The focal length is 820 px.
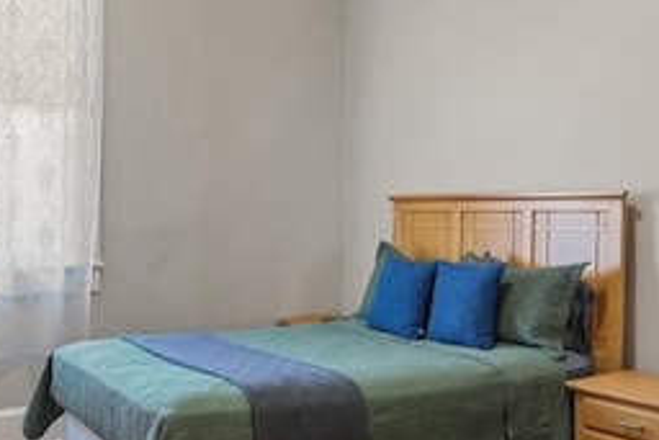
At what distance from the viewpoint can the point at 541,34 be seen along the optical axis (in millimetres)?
4088

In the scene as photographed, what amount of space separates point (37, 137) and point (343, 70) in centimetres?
210

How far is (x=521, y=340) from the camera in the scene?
366 centimetres

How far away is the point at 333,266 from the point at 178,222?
1149 millimetres

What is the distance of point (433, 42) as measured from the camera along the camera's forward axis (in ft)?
15.5

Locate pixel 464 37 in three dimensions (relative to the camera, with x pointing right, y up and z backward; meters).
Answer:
(0.72, 1.00, -4.52)

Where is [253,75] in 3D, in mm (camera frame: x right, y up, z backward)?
(-472, 881, -4968)

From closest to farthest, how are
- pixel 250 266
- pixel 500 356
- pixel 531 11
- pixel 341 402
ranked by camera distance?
pixel 341 402
pixel 500 356
pixel 531 11
pixel 250 266

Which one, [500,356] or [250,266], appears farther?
[250,266]

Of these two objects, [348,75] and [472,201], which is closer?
[472,201]

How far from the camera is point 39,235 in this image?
4139 millimetres

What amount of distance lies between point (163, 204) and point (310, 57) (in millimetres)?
1379

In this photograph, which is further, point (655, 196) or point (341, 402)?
point (655, 196)

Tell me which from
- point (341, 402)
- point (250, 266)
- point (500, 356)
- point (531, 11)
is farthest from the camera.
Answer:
point (250, 266)

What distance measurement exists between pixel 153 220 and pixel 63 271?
61 centimetres

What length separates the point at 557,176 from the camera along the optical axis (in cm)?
401

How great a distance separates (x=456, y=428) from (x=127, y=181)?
2.33 meters

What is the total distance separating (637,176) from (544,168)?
51 centimetres

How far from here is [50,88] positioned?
4152 millimetres

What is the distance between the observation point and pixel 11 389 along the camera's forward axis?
13.7 ft

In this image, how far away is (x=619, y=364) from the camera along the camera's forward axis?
12.0 ft

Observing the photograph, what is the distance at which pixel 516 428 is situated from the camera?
3.27 m

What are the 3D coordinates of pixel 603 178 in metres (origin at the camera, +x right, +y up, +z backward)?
(1.22, 0.19, -3.79)
